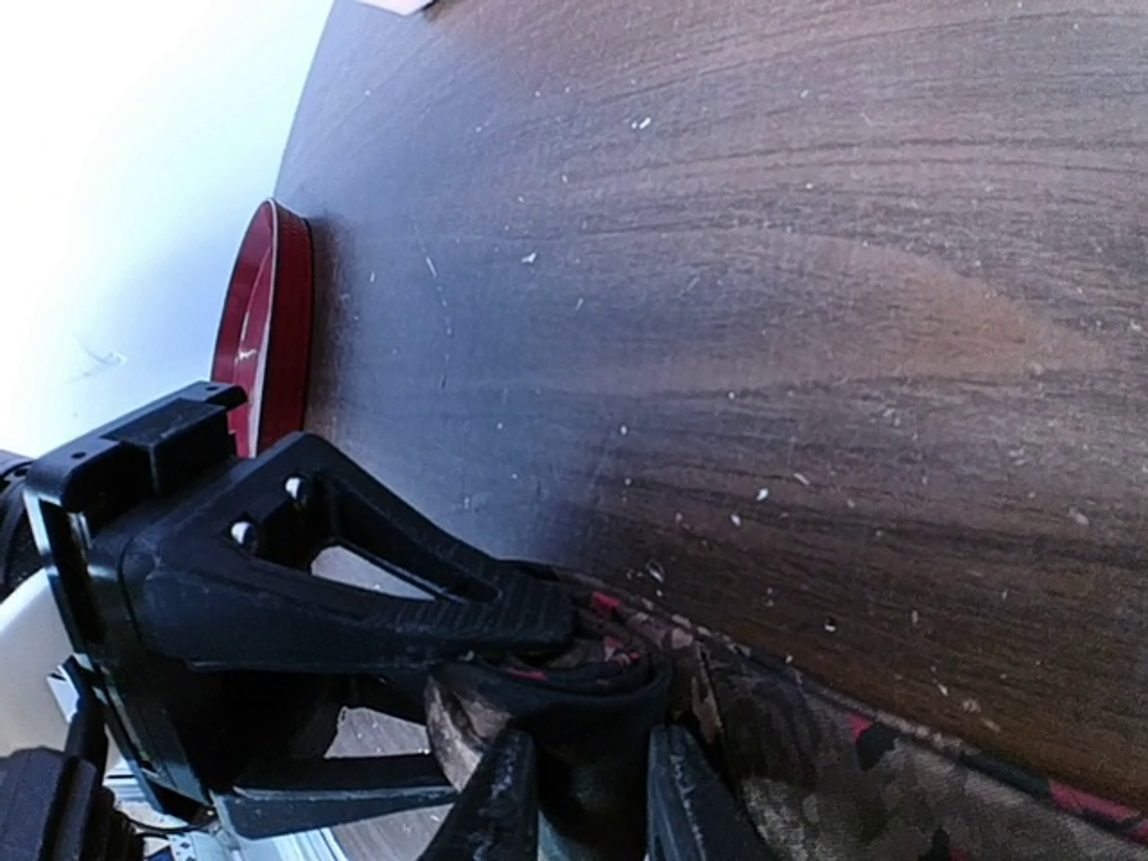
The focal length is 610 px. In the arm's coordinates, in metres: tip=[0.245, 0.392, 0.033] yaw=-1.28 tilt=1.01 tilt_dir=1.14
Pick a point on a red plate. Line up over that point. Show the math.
Red plate: at (277, 377)
Spot straight below the gripper: (591, 754)
Gap right in the picture ≈ -0.247 m
Gap up in the picture ≈ 0.121 m
Picture right, in the arm's axes = (cos(yaw), sin(yaw)) = (cos(-1.28), sin(-1.28)) = (0.287, -0.958)
Picture up, in the arm's axes = (-sin(yaw), cos(yaw)) = (0.958, 0.287)
Move = gap right × picture right + gap up × picture up = -0.247 × (0.287, -0.958) + 0.121 × (0.958, 0.287) = (0.045, 0.271) m
New position = tip + move = (0.245, 0.392) + (0.045, 0.271) = (0.290, 0.663) m
Length of the move = √(0.045² + 0.271²) = 0.275 m
Lined up before moving (within 0.02 m)? 0.275 ≥ 0.02, so no
